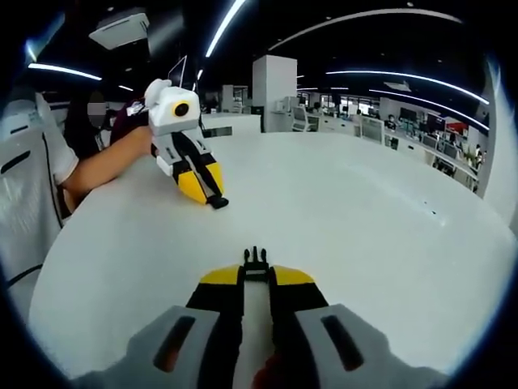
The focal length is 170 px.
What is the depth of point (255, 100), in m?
4.718
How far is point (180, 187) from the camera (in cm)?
20.7
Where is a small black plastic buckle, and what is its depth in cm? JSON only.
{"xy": [256, 269], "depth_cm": 12.4}
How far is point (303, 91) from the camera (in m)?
4.991
